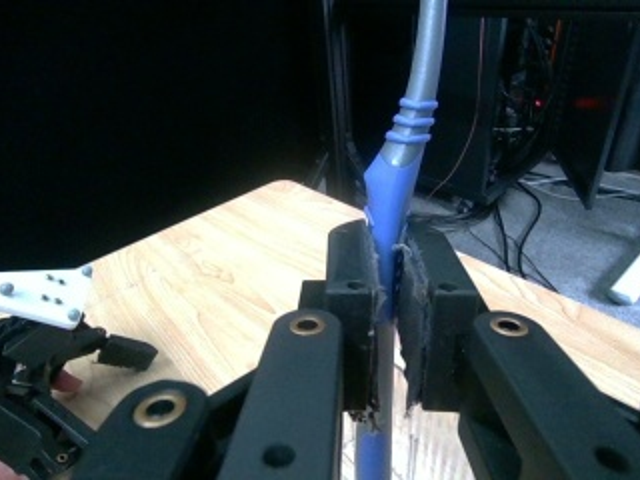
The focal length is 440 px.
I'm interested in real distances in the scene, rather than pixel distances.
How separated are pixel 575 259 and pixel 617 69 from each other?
570 mm

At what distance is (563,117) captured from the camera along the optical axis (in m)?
1.627

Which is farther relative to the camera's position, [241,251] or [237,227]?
[237,227]

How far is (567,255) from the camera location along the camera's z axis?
1358 millimetres

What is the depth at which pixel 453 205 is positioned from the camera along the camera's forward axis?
1687mm

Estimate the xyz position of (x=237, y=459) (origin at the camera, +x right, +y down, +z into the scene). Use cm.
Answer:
(-0.9, 2.4, 4.7)

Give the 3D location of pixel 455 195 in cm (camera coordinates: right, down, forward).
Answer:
(50.3, -16.7, 159.1)

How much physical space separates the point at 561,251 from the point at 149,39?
1.305 m

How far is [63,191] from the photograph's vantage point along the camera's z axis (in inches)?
31.12

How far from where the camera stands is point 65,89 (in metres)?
0.739

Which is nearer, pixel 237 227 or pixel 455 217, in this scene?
pixel 237 227

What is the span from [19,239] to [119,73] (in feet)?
1.105

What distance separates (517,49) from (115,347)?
159.4cm

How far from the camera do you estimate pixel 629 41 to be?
1.133 metres

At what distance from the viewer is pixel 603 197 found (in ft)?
5.346

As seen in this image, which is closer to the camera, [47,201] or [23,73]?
[23,73]

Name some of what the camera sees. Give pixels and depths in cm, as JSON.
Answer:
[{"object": "blue handle", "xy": [389, 211], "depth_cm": 9.6}]

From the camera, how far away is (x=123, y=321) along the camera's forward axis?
16.90 inches
